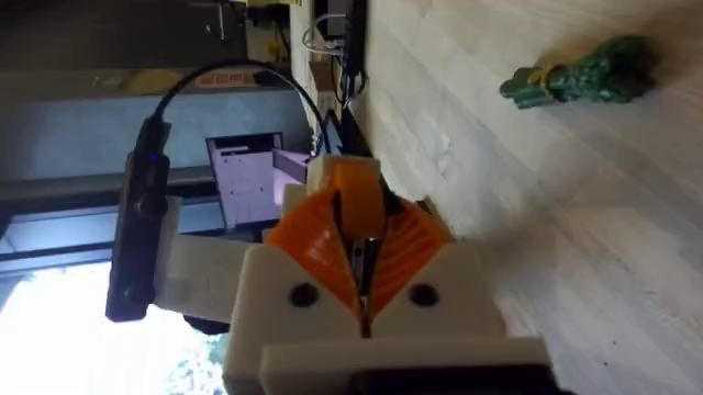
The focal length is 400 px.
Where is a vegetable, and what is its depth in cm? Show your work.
Location: (582, 75)
Edge pixels: (515, 104), (656, 58)
Span in pixels = sqrt((656 - 515)^2 + (104 - 58)^2) = 148 px
Real span ≈ 8.9 cm
Distance = focal length * real span / span in pixels = 400 * 8.9 / 148 = 24.1 cm
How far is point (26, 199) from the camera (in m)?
2.682
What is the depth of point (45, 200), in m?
2.706
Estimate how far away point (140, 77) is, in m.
2.755
